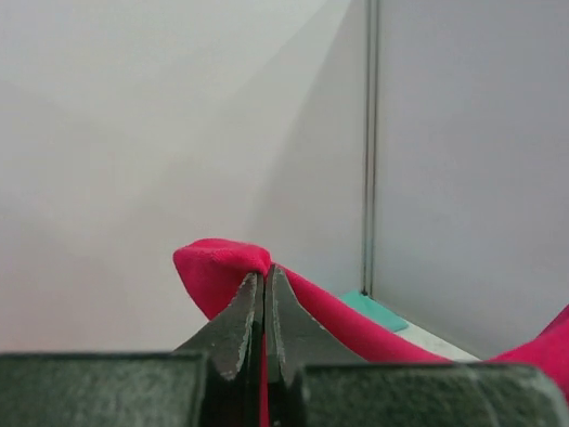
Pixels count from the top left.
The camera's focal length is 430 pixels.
If I drew a straight line from pixel <362, 22> to pixel <229, 349>, how long would it be?
(A) 1136 millimeters
(B) 2248 millimeters
(C) 574 millimeters
A
Estimate depth: pixel <362, 22>.
(A) 1561 millimeters
(B) 3289 millimeters
(C) 1075 millimeters
(D) 2266 millimeters
C
Taking depth into account, what's the distance between pixel <432, 175> and pixel <223, 138>?
(A) 526 millimeters
(B) 1128 millimeters
(C) 246 millimeters
A
Depth to pixel <230, 169>, please.
(A) 1466 millimeters
(B) 948 millimeters
B
Who is nearer to the camera, pixel <53, 48> or pixel <223, 138>?
(A) pixel <53, 48>
(B) pixel <223, 138>
A
Identify whichever of pixel <229, 349> and pixel <432, 175> lies farther from the camera.
(A) pixel <432, 175>
(B) pixel <229, 349>
A
At what distance from the camera does pixel <469, 333> appear?
(A) 250 millimeters
(B) 520 millimeters
(C) 1082 millimeters
C
